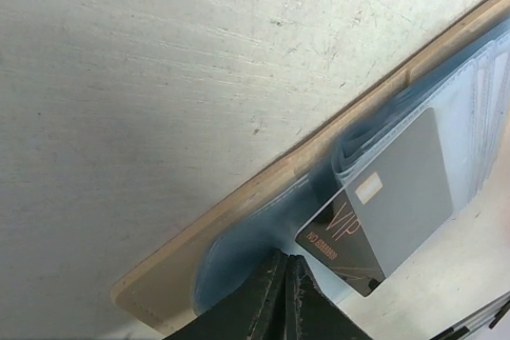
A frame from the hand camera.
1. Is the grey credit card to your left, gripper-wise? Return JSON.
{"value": false}
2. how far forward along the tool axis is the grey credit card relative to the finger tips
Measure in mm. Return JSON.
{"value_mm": 18}
